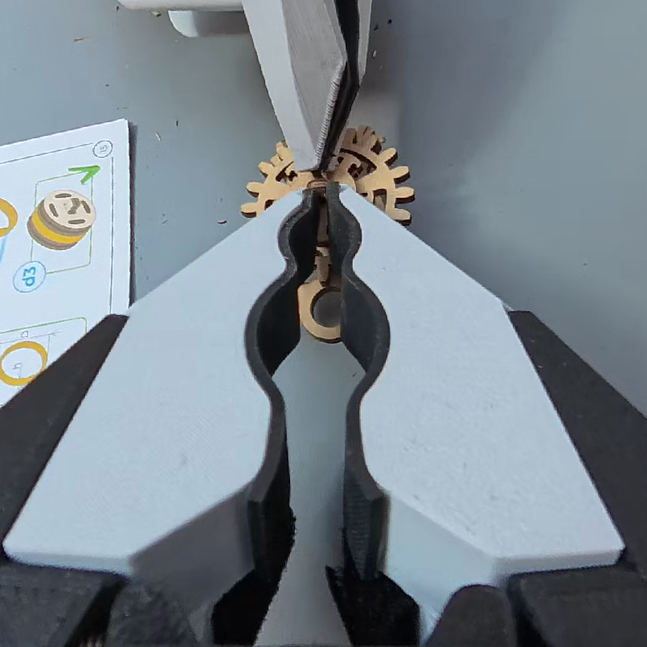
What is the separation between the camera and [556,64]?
187 mm

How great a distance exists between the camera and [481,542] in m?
0.07

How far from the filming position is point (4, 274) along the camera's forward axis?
0.19 meters

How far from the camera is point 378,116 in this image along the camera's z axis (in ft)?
0.62

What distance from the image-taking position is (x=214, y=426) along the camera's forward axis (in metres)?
0.08

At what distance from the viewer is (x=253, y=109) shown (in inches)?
7.79

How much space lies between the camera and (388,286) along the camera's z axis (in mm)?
101

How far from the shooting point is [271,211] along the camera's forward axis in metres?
0.12

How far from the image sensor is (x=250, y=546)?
7.6cm
